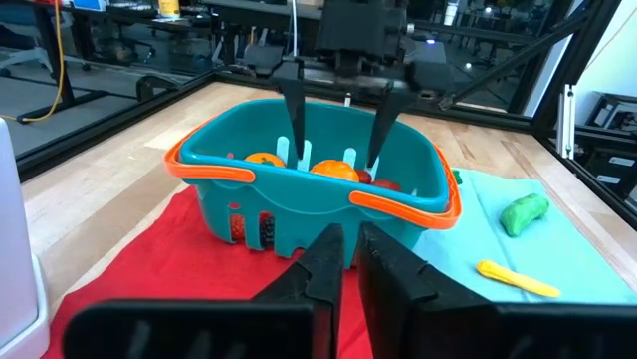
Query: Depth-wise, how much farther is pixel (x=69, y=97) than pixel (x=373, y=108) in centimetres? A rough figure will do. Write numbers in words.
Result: One hundred ninety-two centimetres
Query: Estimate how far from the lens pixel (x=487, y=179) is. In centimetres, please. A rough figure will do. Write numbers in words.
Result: Forty-eight centimetres
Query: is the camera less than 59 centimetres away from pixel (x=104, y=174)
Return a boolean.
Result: True
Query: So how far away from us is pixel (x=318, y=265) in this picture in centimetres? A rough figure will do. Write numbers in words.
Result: Seven centimetres
